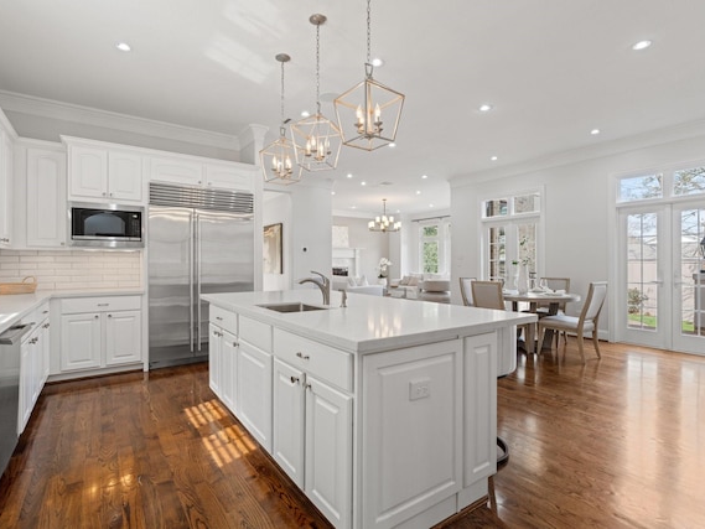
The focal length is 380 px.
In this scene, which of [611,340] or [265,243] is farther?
[265,243]

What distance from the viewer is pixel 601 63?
3.51 m

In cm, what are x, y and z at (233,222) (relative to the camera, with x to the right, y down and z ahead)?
(-146, -51, 462)

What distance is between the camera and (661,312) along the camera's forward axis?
17.8ft

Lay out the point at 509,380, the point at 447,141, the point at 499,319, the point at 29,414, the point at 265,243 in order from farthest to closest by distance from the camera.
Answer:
the point at 265,243
the point at 447,141
the point at 509,380
the point at 29,414
the point at 499,319

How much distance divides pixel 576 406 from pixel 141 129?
5434 millimetres

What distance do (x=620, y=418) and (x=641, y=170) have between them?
13.4 feet

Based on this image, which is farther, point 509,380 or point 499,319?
point 509,380

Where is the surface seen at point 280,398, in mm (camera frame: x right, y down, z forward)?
(-381, 703, 2000)

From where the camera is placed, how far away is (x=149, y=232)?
4.09m

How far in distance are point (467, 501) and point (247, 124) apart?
179 inches

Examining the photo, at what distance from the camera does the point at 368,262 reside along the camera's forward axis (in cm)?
1384

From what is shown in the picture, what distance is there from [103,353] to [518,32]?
474 centimetres

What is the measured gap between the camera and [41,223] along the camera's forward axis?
3740mm

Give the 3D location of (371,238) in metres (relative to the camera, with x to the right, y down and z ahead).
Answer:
(0.65, -0.95, 13.96)

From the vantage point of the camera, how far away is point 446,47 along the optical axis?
3.18m

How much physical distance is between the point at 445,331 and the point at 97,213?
3840mm

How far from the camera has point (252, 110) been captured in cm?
439

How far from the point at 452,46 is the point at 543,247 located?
452 cm

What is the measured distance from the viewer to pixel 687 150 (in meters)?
5.13

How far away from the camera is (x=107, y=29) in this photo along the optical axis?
9.27ft

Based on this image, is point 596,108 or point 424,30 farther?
point 596,108

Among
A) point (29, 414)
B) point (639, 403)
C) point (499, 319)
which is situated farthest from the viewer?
point (639, 403)
